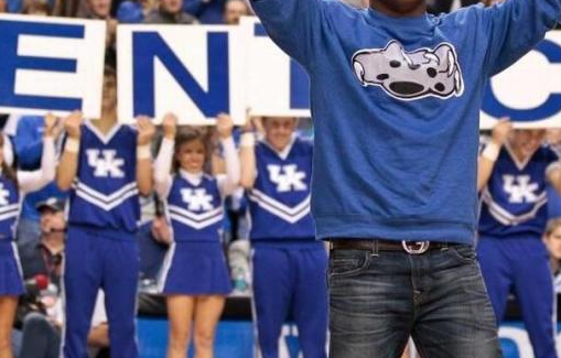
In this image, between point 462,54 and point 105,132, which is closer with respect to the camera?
point 462,54

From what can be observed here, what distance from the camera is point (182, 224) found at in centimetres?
1062

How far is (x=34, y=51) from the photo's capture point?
34.6 feet

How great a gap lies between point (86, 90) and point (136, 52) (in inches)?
14.5

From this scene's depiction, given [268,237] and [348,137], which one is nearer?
[348,137]

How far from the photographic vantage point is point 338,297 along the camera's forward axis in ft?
15.6

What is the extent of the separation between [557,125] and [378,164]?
6069mm

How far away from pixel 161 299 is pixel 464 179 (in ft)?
22.9

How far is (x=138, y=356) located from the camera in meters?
10.7

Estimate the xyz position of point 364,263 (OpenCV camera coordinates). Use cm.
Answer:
(21, 22, 474)

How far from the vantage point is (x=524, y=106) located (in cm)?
1065

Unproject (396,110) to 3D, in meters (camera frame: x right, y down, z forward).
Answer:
(0.30, -0.18, 4.79)

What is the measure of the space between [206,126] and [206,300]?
116 centimetres

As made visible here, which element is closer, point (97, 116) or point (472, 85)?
point (472, 85)

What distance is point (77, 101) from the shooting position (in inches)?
415

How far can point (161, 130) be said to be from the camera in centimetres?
1132

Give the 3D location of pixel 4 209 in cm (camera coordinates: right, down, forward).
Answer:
(-153, 17, 1035)

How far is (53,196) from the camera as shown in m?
12.3

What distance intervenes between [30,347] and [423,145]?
22.3 ft

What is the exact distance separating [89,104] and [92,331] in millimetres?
1637

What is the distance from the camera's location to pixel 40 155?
12285mm
